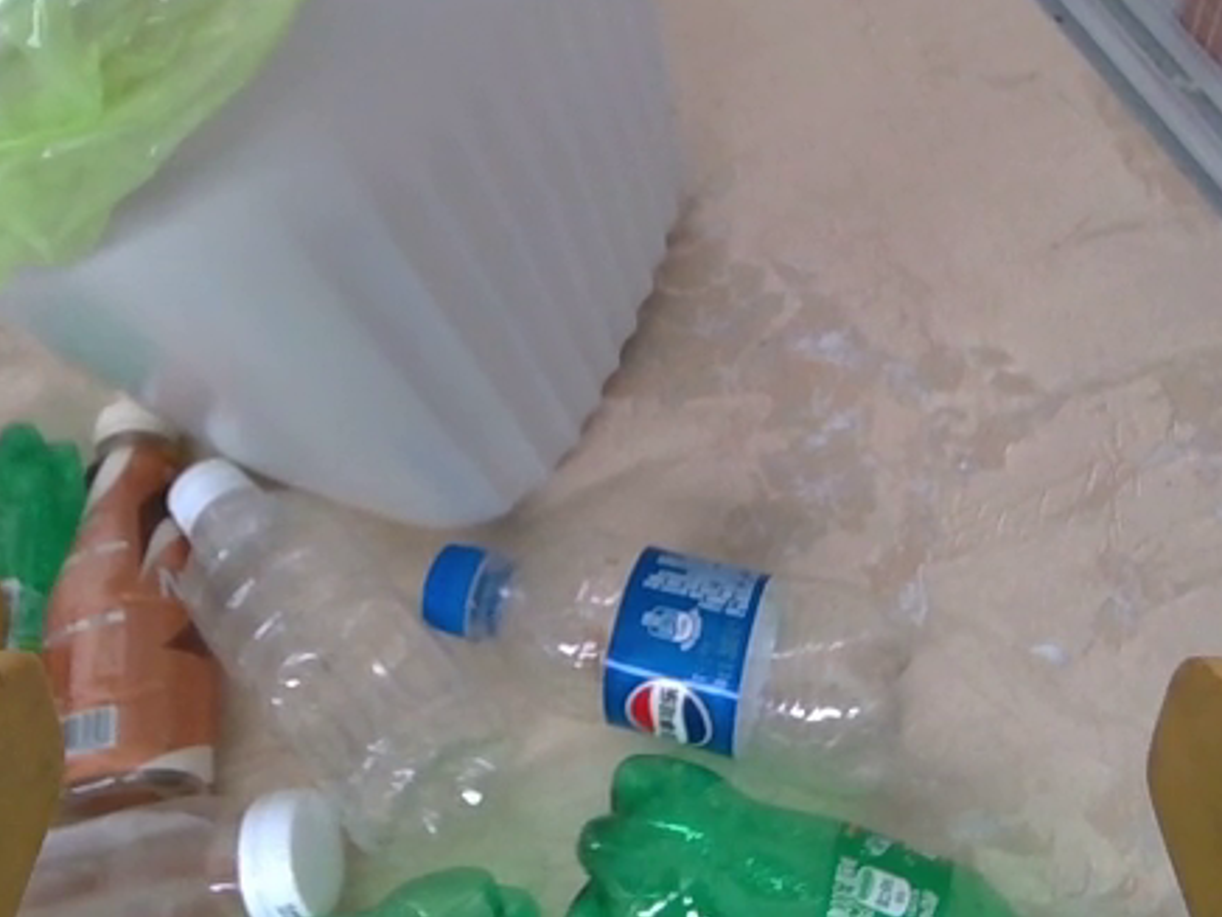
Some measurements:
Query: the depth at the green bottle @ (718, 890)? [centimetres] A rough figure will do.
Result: about 30 centimetres
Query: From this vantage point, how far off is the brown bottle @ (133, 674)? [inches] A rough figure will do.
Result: about 15 inches
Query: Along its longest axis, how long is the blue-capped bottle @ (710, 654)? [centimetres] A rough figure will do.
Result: about 15 centimetres
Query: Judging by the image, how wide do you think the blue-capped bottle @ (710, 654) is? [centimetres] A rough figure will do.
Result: about 5 centimetres
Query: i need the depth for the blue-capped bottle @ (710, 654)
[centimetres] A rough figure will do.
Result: about 33 centimetres
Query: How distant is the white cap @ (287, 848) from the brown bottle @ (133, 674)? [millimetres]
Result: about 82 millimetres
